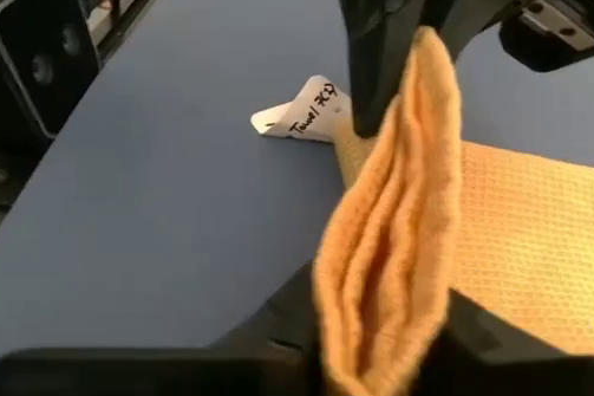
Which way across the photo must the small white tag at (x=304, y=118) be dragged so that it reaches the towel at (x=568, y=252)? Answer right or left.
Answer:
Right.
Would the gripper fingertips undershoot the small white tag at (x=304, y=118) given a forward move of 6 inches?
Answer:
No.
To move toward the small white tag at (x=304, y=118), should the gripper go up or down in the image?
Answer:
Up.
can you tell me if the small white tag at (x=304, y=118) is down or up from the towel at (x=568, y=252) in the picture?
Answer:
Up.
